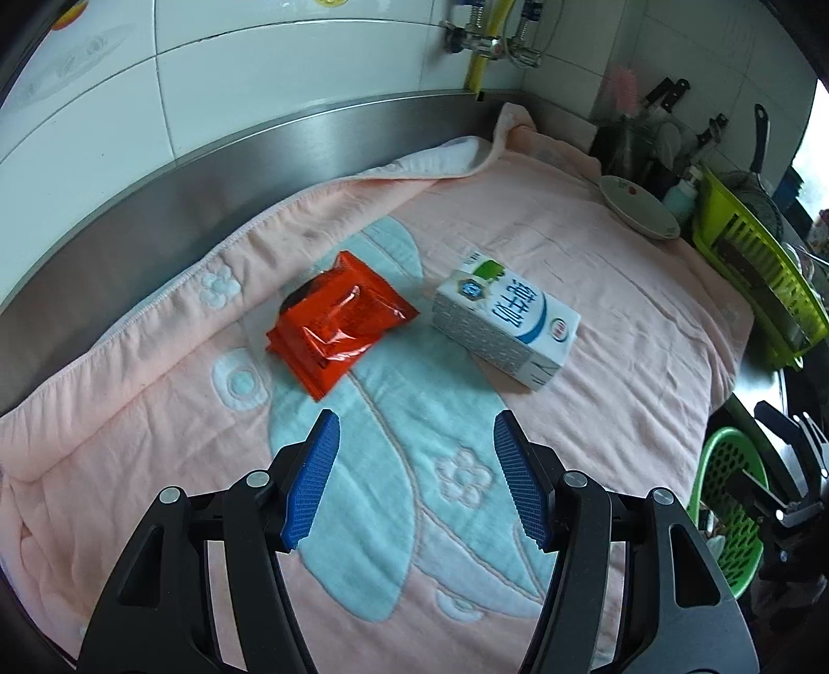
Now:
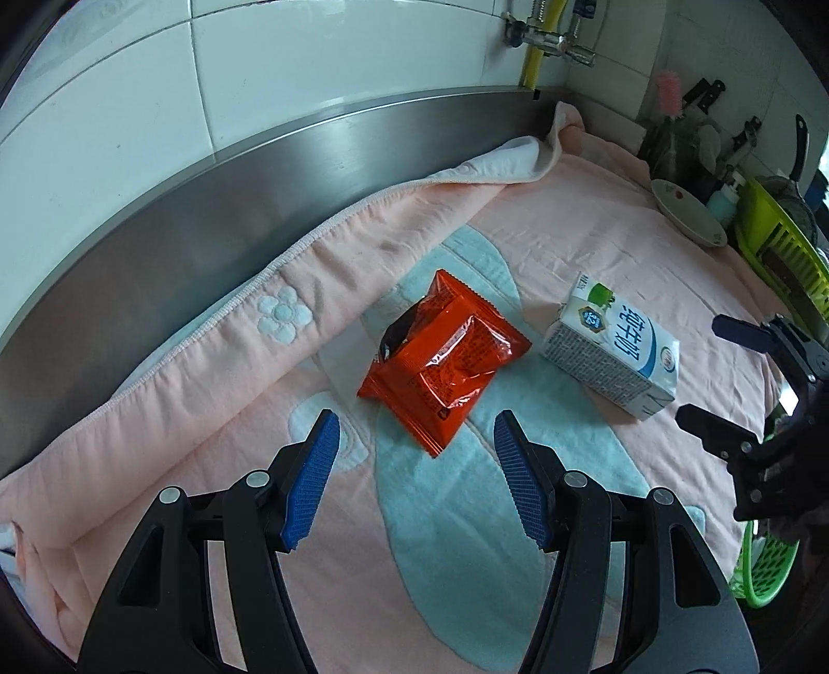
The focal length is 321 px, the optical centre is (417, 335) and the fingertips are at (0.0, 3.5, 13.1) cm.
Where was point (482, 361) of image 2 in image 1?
[364, 324]
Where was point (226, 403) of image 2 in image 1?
[169, 355]
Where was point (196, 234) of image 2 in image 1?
[159, 224]
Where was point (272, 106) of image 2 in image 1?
[225, 118]
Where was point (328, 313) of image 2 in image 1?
[252, 286]
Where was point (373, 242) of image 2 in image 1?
[299, 230]
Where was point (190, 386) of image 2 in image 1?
[145, 341]
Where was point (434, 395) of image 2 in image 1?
[315, 347]
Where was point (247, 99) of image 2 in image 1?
[204, 115]
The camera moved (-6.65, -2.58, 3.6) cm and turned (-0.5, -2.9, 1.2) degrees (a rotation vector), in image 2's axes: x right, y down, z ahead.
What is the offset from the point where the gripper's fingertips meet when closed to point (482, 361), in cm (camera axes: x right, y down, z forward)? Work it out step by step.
Match in image 1: (364, 324)
Lens distortion: small
Without the rotation = (364, 324) rotated by (0.5, 2.9, -1.2) degrees = (380, 322)
Disparity in x = 380 − 482 = -102 px
Pixels from centre = 380 − 417 = -37 px
Depth = (focal length × move right − pixels from centre × move ahead) / disparity = (321 × (-6.65) − (-37) × 3.6) / (-102) = (-2134.65 − (-133.2)) / (-102) = -2001.45 / (-102) = 19.6 cm
Right of the camera = (x − centre x) × depth / focal length = (482 − 417) × 19.6 / 321 = 4.0 cm
Down from the camera = (y − centre y) × depth / focal length = (361 − 335) × 19.6 / 321 = 1.6 cm
Offset = (right, down, depth) − fingertips = (4.0, 1.6, 19.6) − (0.0, 3.5, 13.1) = (4.0, -1.9, 6.5) cm
Would the fingertips close on that exact spot? no
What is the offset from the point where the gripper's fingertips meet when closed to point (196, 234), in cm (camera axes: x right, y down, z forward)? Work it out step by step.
Match in image 1: (159, 224)
Lens distortion: too large to triangulate
Depth by eye ≈ 16.9 cm
Right of the camera ≈ -14.7 cm
Down from the camera ≈ -6.7 cm
Offset = (right, down, depth) − fingertips = (-14.7, -6.7, 16.9) − (0.0, 3.5, 13.1) = (-14.7, -10.2, 3.8) cm
Would the fingertips close on that exact spot? no
